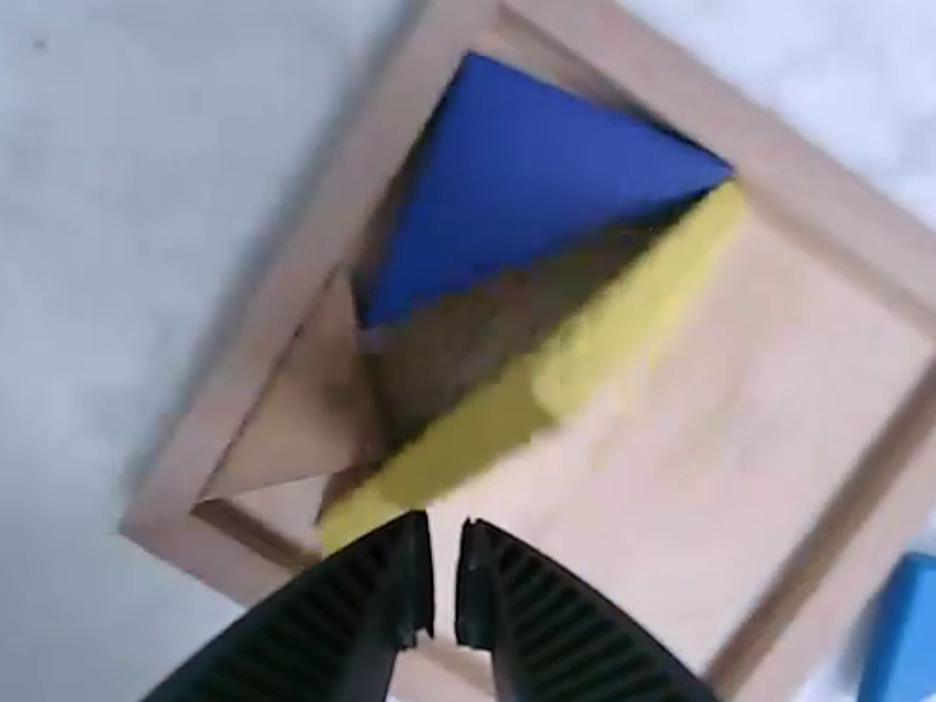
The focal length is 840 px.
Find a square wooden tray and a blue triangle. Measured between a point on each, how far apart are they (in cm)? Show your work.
Square wooden tray: at (849, 358), depth ≈ 15.2 cm
Blue triangle: at (527, 166), depth ≈ 14.4 cm
Gap across the image ≈ 6.7 cm
Depth gap = 15.2 - 14.4 = 0.8 cm
Distance = √(gap across the image² + depth gap²) = √(6.7² + 0.8²) = 6.7 cm
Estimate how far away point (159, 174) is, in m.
0.140
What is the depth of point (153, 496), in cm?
15.3
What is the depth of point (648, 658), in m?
0.095
